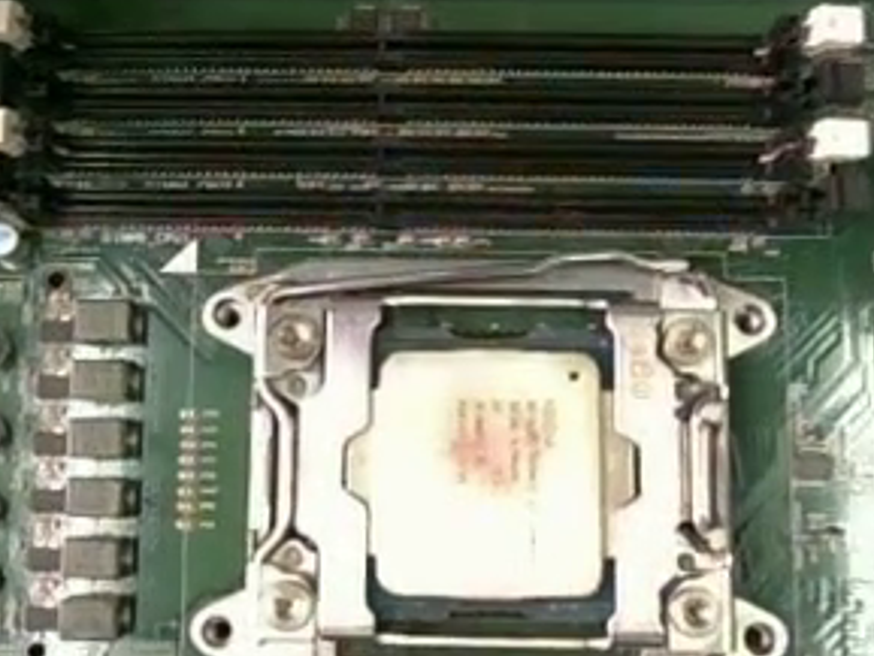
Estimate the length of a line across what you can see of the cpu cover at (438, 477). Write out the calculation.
Actual span ≈ 8.3 cm
Opposite edges: (249, 481), (727, 472)
Span in pixels = √((727 - 249)² + (481 - 472)²) = 478 px
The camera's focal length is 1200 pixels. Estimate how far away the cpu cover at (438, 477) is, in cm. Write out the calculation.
Depth = focal length · actual span / span in pixels = 1200 · 8.3 / 478 = 20.8 cm
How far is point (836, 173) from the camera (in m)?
0.209
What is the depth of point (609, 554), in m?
0.203
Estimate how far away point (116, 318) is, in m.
0.210
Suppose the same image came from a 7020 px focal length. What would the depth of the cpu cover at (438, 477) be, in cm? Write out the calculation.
Depth = focal length · actual span / span in pixels = 7020 · 8.3 / 478 = 121.9 cm
